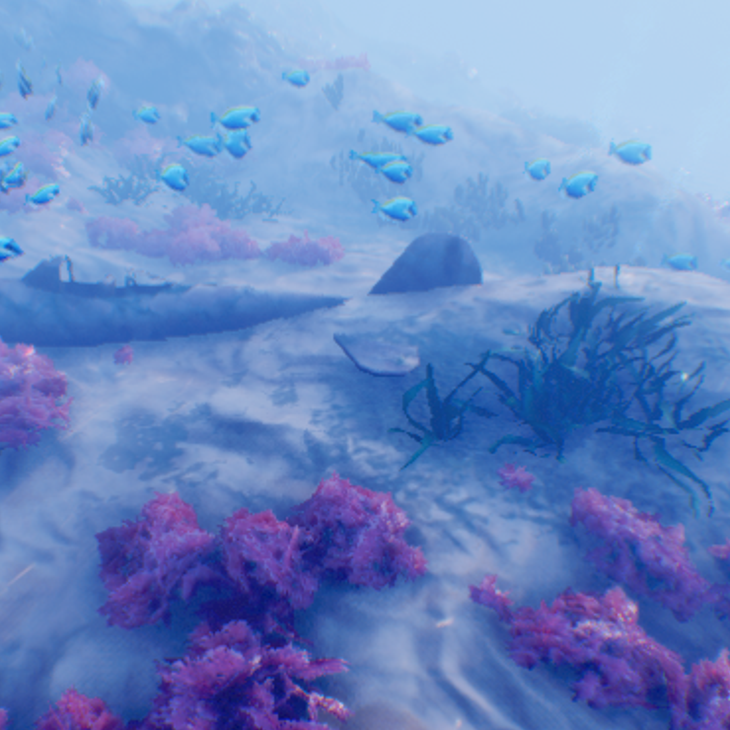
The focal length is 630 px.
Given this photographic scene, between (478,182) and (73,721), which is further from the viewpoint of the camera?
(478,182)

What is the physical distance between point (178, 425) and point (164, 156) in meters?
11.9

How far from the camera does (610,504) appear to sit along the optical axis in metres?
6.62

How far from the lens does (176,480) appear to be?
7.43m

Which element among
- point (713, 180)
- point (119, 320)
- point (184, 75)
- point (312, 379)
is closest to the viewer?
point (312, 379)

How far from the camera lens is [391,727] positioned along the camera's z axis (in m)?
4.97

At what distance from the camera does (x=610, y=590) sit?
5.92 m

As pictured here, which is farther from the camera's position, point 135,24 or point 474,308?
point 135,24

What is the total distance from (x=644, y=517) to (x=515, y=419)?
1.92m

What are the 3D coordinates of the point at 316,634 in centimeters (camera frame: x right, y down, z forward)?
(-47, 254, 569)

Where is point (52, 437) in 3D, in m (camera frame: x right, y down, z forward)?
(-4.24, 0.98, 8.10)

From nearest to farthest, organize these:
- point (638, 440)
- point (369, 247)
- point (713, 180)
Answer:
point (638, 440) → point (369, 247) → point (713, 180)

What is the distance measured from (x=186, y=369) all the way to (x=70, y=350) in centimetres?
216

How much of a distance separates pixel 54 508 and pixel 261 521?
285 cm

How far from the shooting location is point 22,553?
22.4 ft

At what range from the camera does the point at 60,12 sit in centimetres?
1936

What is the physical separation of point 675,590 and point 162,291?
8.29 m

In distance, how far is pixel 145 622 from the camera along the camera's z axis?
236 inches

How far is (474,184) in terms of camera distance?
19.0 metres

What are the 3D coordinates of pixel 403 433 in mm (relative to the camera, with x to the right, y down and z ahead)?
(413, 820, 7375)

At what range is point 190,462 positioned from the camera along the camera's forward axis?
7.65 meters

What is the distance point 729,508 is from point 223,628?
18.6 ft

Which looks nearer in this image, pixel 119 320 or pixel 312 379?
pixel 312 379
